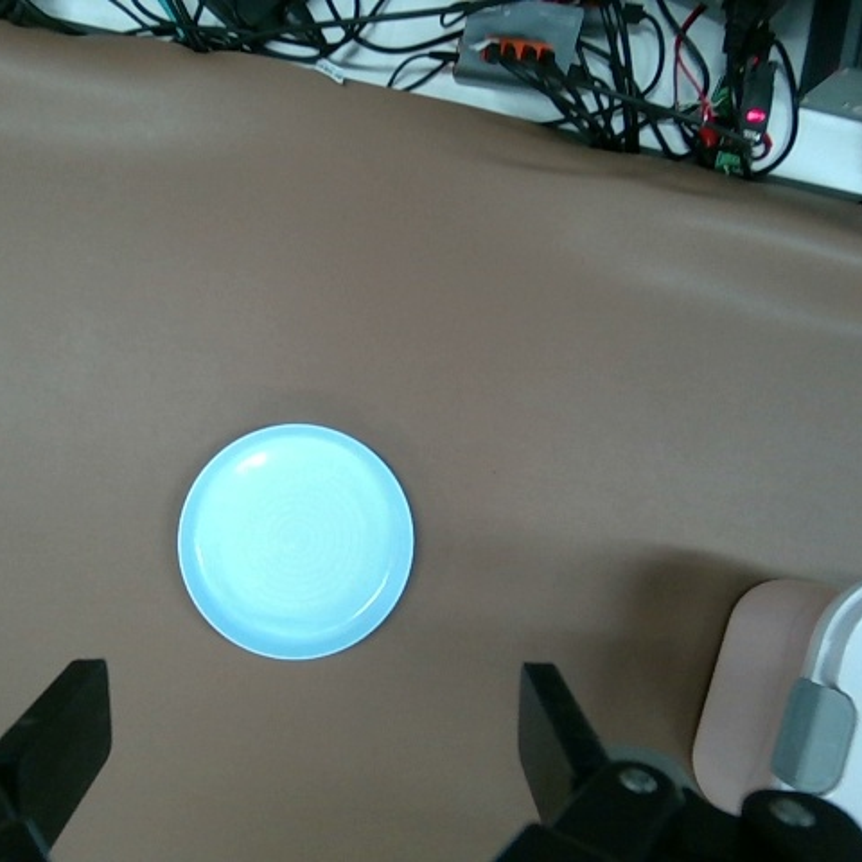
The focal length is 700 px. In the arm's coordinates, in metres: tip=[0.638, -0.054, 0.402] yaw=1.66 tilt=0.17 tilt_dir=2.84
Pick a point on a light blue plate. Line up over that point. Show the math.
Light blue plate: pixel (293, 543)
Spot straight below the gripper: (314, 552)
Offset right in the picture ≈ -0.016 m
Offset up in the picture ≈ 0.008 m
Picture right, in the arm's axes = (cos(yaw), sin(yaw)) = (cos(1.66), sin(1.66)) = (-0.089, 0.996)
Picture up, in the arm's axes = (-sin(yaw), cos(yaw)) = (-0.996, -0.089)
Move = offset right × picture right + offset up × picture up = -0.016 × (-0.089, 0.996) + 0.008 × (-0.996, -0.089) = (-0.007, -0.017) m
Target = tip + move = (0.638, -0.054) + (-0.007, -0.017) = (0.631, -0.071) m
Distance to move = √((-0.007)² + (-0.017)²) = 0.018 m
Lined up before the move (within 0.02 m)? 0.018 < 0.02, so yes
